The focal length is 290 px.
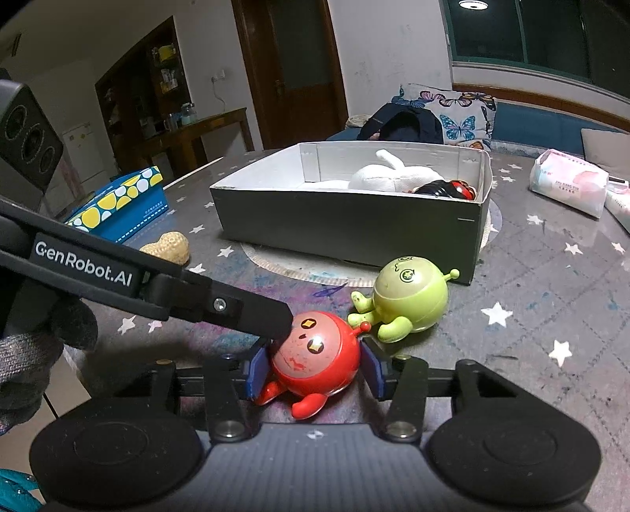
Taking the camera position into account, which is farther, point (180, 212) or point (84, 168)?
point (84, 168)

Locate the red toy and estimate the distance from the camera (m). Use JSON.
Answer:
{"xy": [315, 354], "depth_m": 0.124}

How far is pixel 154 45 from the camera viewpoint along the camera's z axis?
2.28m

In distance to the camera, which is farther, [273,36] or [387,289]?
[273,36]

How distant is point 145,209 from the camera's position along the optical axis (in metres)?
0.47

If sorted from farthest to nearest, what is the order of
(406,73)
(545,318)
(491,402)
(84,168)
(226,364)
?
(84,168), (406,73), (545,318), (226,364), (491,402)

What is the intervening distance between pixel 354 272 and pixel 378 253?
28 mm

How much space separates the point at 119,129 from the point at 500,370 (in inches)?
195.48

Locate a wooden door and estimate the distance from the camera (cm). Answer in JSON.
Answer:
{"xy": [299, 71], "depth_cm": 214.2}

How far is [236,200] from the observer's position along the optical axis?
0.29 meters

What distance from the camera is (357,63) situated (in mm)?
1712

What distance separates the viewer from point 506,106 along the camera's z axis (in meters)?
1.29

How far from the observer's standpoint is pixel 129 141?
341.5 cm

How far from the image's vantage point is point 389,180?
12.45 inches

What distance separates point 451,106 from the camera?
4.362 feet

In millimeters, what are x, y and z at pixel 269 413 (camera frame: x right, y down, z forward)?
(-27, 83, 159)

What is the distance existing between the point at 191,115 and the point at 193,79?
45.2cm

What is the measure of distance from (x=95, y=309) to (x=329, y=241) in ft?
0.96

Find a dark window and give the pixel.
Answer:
(531, 35)

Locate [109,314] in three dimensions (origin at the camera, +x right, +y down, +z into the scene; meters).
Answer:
(-0.232, 0.047, 0.270)
